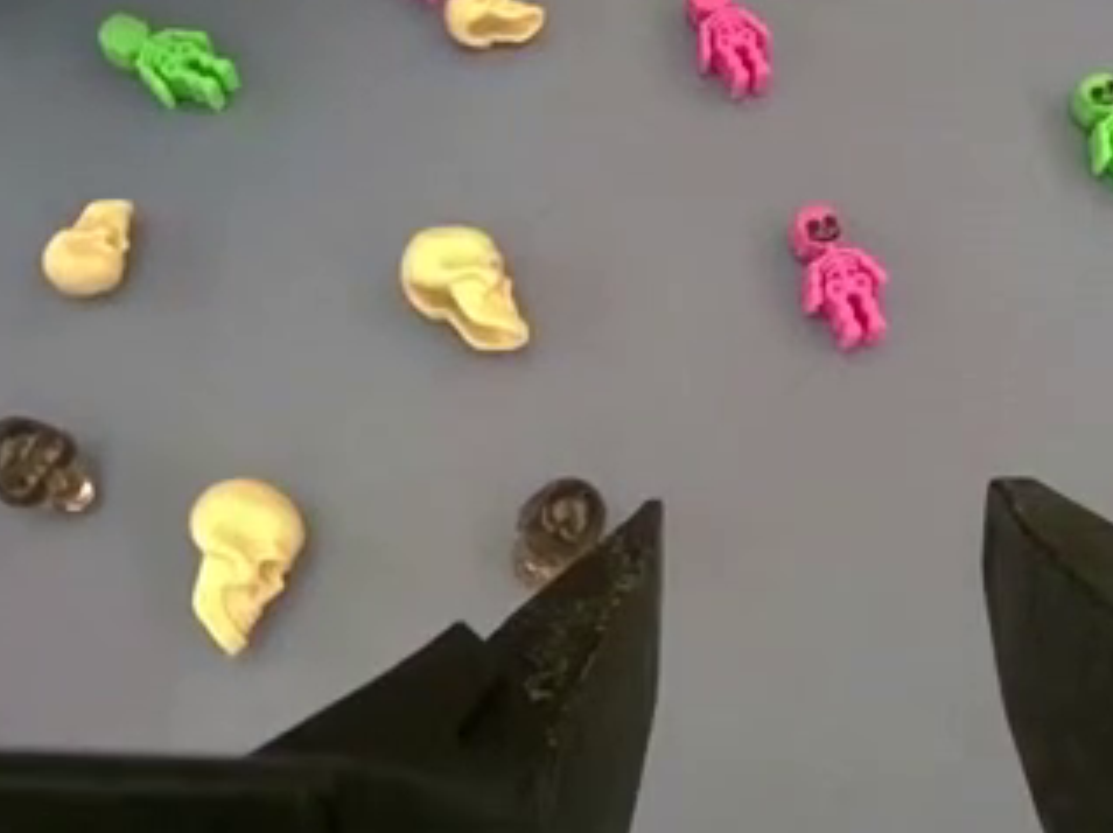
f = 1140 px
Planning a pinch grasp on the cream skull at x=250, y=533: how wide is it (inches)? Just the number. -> 0.8
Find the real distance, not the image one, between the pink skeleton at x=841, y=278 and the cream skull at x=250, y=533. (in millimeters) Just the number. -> 139
